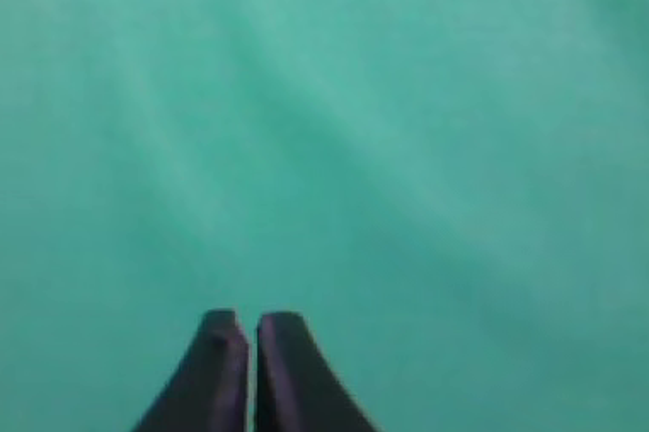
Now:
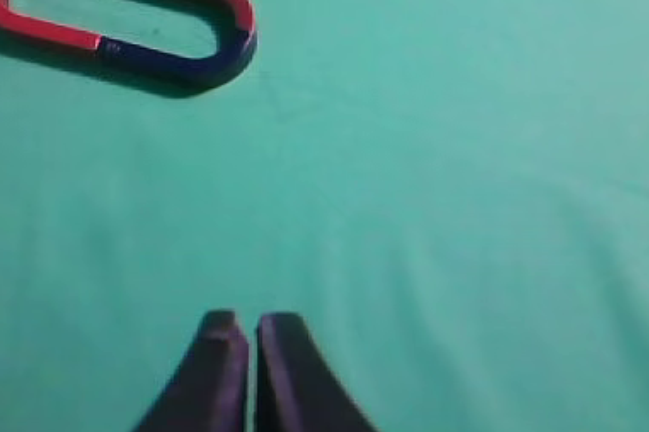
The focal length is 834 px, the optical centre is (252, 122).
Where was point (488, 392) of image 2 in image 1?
[464, 171]
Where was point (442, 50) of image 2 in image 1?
out of view
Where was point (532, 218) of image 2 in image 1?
out of view
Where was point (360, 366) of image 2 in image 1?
[261, 184]
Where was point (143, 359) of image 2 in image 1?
out of view
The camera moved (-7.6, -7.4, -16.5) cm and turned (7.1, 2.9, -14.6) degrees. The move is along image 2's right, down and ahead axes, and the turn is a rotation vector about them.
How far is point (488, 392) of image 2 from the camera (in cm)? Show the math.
In image 1: (464, 171)
Lens distortion: small
With the camera's turn undone = (464, 171) rotated by (-7.1, -2.9, 14.6) degrees = (391, 321)
Parallax in x = 391 - 488 = -97 px
Pixels from centre = 391 - 252 = 139 px
Depth = (focal length · move right - pixels from centre · move ahead) / parallax = (834 · (-7.6) - 139 · (-16.5)) / (-97) = (-6338.4 - (-2293.5)) / (-97) = -4044.9 / (-97) = 41.7 cm
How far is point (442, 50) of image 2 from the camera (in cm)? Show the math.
In image 1: out of view, so can't triangulate
Depth ≈ 47.8 cm
